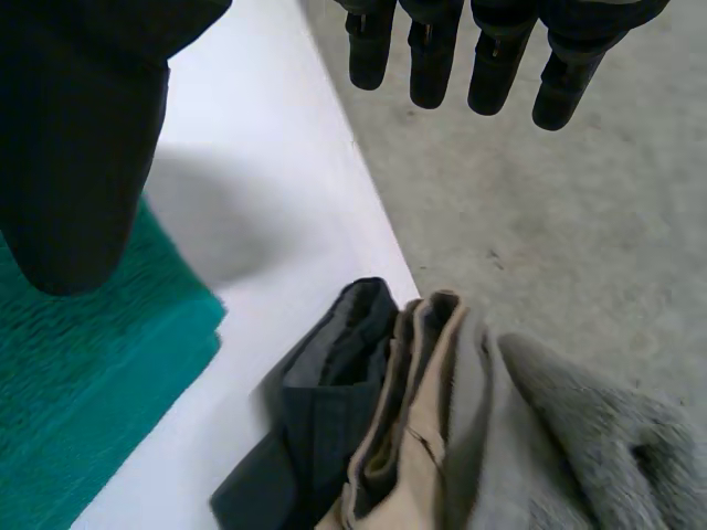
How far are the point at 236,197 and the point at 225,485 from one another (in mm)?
158

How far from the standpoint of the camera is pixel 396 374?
0.230 meters

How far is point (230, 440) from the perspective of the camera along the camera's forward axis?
0.628 feet

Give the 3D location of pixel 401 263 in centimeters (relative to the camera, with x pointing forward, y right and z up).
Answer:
(55.6, 6.6, -0.2)

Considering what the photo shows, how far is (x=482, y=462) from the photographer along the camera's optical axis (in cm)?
17.1

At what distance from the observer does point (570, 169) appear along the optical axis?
495mm

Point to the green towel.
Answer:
(88, 387)

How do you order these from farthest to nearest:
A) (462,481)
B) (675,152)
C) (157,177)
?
(675,152) → (157,177) → (462,481)

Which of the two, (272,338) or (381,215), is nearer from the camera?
(272,338)

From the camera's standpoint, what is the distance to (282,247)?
11.45 inches

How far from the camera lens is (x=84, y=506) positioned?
0.428ft

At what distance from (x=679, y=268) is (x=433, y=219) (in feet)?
0.917

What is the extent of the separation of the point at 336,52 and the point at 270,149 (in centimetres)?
29.1

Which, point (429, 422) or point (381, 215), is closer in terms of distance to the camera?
point (429, 422)

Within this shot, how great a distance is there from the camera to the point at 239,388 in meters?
0.209

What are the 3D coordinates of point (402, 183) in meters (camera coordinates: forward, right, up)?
(0.560, 0.068, 0.100)

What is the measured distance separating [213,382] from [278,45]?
35.3 cm

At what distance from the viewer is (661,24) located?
441 mm
